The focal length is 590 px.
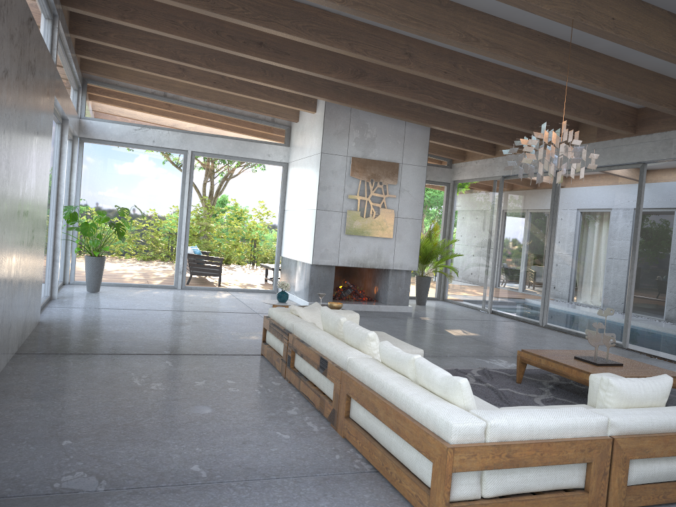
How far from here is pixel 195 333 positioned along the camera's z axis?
7023 mm

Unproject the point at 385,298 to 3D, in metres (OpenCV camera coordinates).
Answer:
(0.88, 0.82, 10.78)

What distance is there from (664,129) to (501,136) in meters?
2.91

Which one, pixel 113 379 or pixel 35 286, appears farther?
pixel 35 286

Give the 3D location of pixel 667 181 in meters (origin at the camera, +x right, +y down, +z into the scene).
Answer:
(7.33, -1.60, 13.04)

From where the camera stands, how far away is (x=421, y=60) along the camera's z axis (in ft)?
23.8

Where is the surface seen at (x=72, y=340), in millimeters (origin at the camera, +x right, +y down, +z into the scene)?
(-2754, 909, 6082)

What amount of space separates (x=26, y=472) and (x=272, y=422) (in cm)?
157

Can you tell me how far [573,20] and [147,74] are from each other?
7.66 m

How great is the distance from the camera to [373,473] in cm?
335

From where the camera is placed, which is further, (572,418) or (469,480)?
(572,418)

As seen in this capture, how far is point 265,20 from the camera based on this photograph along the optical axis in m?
6.56

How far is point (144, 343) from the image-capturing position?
625 centimetres

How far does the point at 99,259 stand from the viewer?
9.75 metres

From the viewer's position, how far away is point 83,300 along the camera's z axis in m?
8.87

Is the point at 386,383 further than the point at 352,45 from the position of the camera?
No

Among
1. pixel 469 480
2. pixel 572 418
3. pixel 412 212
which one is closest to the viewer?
pixel 469 480

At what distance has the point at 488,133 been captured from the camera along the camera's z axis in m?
10.4

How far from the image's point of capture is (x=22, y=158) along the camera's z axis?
198 inches

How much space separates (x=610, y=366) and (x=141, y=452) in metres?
4.11

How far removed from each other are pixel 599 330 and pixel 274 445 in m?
7.07

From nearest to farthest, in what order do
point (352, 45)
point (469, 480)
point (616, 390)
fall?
point (469, 480)
point (616, 390)
point (352, 45)

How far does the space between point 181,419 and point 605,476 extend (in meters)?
2.63
